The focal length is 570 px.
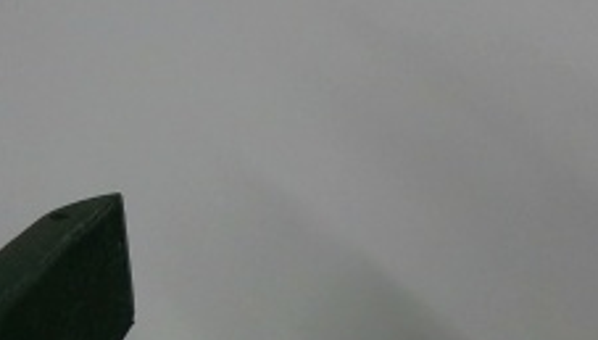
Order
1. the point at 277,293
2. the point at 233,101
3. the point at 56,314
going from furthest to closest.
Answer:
the point at 233,101 > the point at 277,293 > the point at 56,314

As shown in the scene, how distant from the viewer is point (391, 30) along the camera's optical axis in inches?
7.98

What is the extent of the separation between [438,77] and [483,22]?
0.03m

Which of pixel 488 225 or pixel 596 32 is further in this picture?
pixel 596 32

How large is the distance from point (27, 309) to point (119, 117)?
12.2 cm

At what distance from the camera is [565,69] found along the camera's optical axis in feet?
0.63

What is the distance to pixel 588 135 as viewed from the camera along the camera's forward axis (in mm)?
179

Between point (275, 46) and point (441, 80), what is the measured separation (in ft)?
0.19

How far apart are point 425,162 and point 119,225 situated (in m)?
0.11

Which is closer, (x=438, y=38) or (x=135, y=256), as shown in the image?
(x=135, y=256)

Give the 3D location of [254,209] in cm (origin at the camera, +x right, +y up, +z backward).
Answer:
(-1.3, -1.1, -16.6)

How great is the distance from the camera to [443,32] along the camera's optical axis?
202 millimetres

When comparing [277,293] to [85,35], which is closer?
[277,293]

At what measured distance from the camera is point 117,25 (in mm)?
205

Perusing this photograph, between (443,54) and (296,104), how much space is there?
0.06 m

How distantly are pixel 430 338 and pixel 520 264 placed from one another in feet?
0.11

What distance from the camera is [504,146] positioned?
177 mm

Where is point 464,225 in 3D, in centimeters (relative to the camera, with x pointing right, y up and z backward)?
(4.8, -1.6, -16.3)

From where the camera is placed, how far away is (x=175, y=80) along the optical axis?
0.19 metres

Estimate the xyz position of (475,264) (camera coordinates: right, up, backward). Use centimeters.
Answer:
(4.9, -2.6, -15.7)

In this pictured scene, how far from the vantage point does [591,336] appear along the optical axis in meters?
0.15

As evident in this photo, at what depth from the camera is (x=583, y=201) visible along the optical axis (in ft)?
0.55

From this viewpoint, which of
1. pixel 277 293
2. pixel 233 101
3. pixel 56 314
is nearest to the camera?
pixel 56 314
